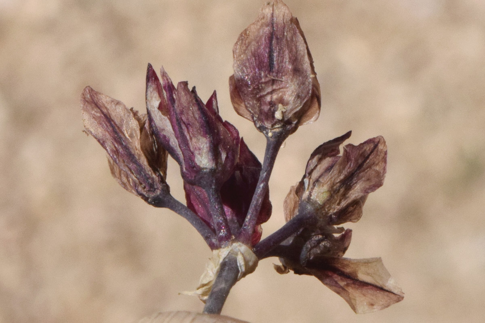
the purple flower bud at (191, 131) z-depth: 0.07 metres
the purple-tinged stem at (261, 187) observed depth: 0.07 metres
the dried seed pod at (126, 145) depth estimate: 0.07 metres
